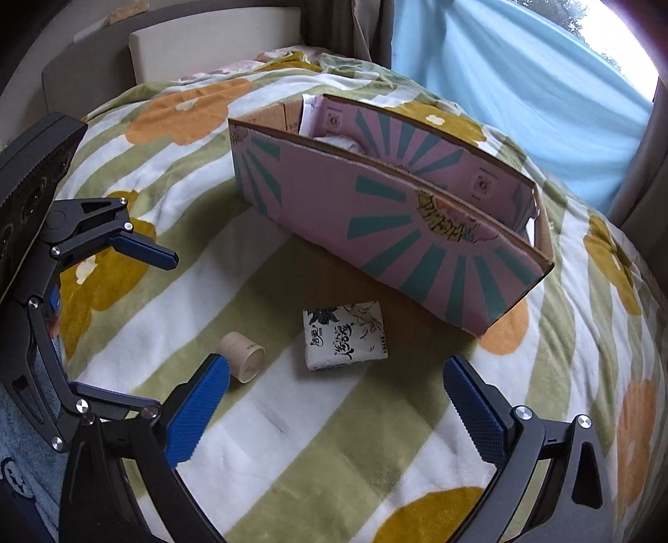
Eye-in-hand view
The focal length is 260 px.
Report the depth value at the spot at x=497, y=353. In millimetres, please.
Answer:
The spot at x=497, y=353 sits about 193 millimetres away.
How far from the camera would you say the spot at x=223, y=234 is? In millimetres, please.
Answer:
It's about 253 millimetres away.
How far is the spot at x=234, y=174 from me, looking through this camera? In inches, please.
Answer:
That's 11.9 inches.
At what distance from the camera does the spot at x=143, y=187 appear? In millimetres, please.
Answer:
299 millimetres from the camera.
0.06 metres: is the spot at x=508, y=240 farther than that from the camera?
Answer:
Yes.
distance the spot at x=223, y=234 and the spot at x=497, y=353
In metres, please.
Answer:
Approximately 0.298 metres.
